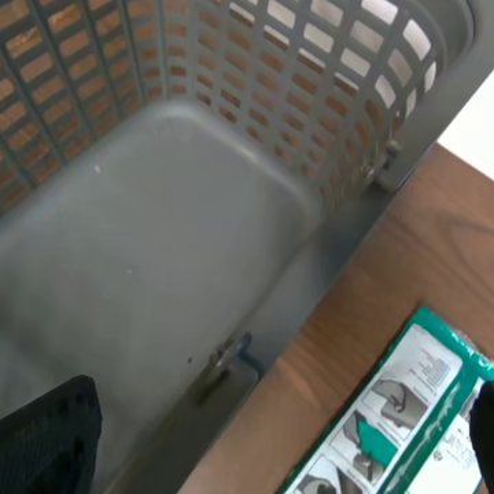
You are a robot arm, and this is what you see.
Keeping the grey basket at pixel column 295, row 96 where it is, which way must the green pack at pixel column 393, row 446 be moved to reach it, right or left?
left
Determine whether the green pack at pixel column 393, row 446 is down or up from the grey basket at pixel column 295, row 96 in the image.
down
